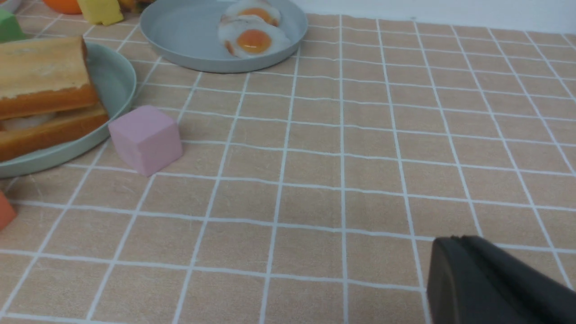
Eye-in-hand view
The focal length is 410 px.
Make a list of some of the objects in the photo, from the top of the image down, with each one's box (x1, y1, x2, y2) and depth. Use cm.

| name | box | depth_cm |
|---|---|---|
| gray plate | [140, 0, 308, 73] | 47.3 |
| fried egg | [218, 15, 291, 58] | 45.1 |
| green plate | [0, 42, 137, 179] | 39.1 |
| pink cube | [108, 105, 183, 176] | 29.0 |
| fried egg | [0, 112, 56, 131] | 30.9 |
| orange block | [0, 191, 17, 230] | 26.8 |

